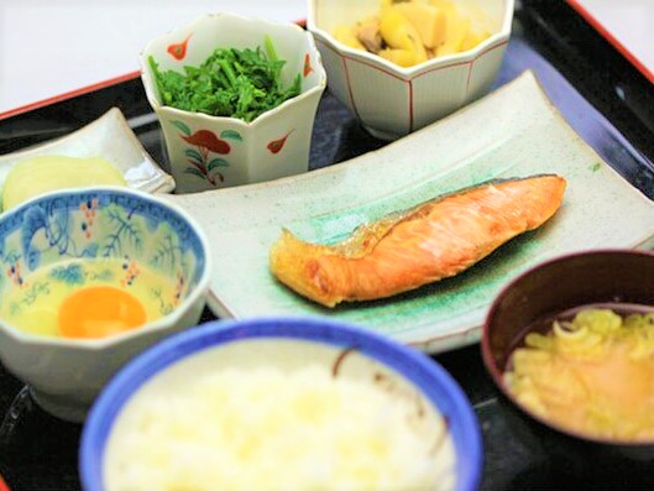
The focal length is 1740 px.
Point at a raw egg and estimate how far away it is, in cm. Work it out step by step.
Pixel: (99, 313)
Opposite edges: (58, 317), (144, 308)
Span in pixels = sqrt((144 - 58)^2 + (317 - 308)^2) = 86 px
Actual span: about 3.6 cm
Depth = focal length * actual span / span in pixels = 1740 * 3.6 / 86 = 72.8 cm
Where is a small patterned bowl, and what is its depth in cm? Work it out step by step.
Pixel: (229, 135)
Opposite edges: (229, 184), (246, 19)
Span in pixels = sqrt((246 - 229)^2 + (184 - 19)^2) = 166 px
Actual span: about 8.1 cm
Depth = focal length * actual span / span in pixels = 1740 * 8.1 / 166 = 84.9 cm
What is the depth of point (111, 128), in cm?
87.4
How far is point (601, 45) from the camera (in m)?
0.939
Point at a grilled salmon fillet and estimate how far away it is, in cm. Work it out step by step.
Pixel: (416, 241)
Opposite edges: (284, 283), (561, 194)
Span in pixels = sqrt((561 - 284)^2 + (283 - 194)^2) = 291 px
Actual span: about 13.2 cm
Depth = focal length * actual span / span in pixels = 1740 * 13.2 / 291 = 78.9 cm
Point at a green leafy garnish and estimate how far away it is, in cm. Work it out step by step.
Pixel: (228, 83)
Opposite edges: (158, 88), (301, 79)
Span in pixels = sqrt((301 - 158)^2 + (88 - 79)^2) = 143 px
Actual span: about 7.0 cm
Depth = focal length * actual span / span in pixels = 1740 * 7.0 / 143 = 85.2 cm
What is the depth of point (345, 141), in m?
0.908
